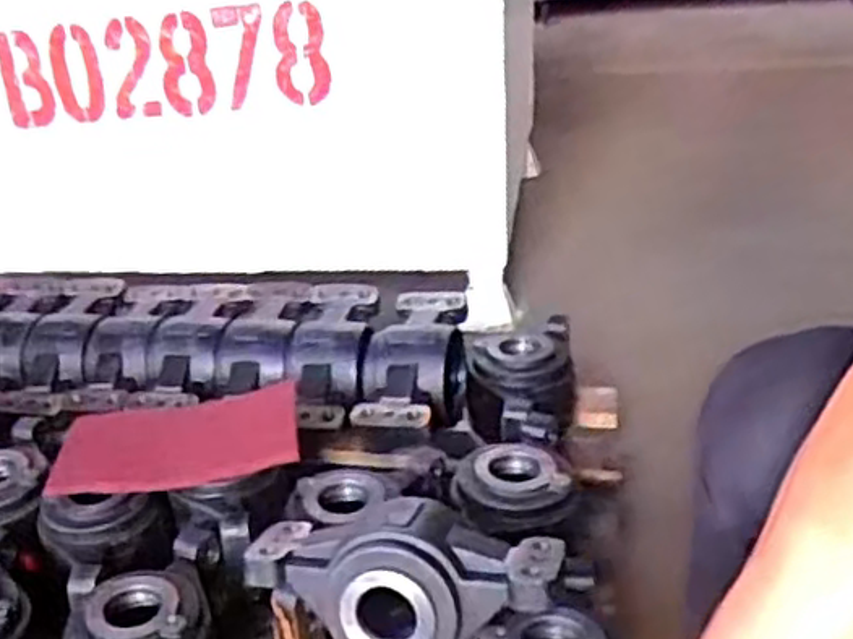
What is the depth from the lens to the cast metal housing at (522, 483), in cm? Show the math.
Edges: (450, 490), (579, 490)
True size across the view: about 11.3 cm
Size in the image = 579 - 450 = 129 px
Focal length: about 990 px
Distance = focal length * true size / size in the image = 990 * 11.3 / 129 = 86.7 cm
